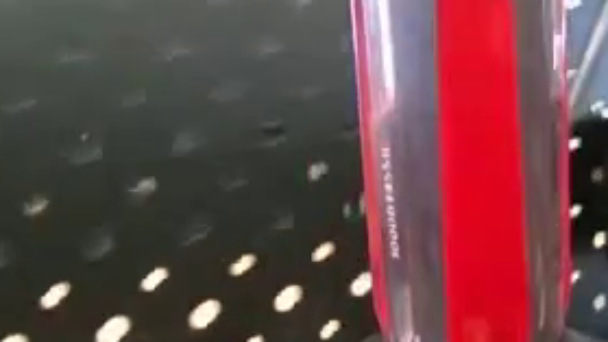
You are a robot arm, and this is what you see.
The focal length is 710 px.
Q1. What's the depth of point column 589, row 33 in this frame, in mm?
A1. 249 mm

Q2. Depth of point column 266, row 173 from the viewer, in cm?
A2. 21.6 cm

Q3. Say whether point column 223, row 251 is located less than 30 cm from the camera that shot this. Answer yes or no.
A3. yes

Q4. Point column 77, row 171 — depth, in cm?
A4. 19.8 cm

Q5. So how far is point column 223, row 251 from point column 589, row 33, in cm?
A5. 15.1 cm

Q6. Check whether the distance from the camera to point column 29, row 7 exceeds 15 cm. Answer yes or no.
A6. yes

